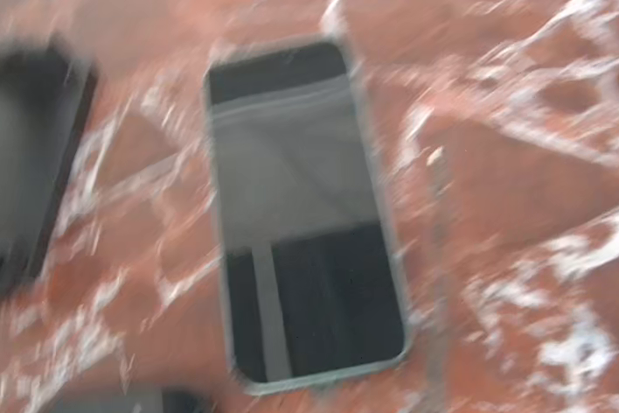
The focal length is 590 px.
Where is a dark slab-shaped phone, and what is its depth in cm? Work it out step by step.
Location: (315, 306)
Endpoints: (263, 53), (328, 380)
Span in the image = √((328 - 263)² + (380 - 53)²) = 333 px
Actual span ≈ 14.5 cm
Distance from the camera = focal length · actual span / span in the image = 590 · 14.5 / 333 = 25.7 cm
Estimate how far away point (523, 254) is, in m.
0.24
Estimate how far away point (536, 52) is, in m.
0.28
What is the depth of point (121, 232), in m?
0.27
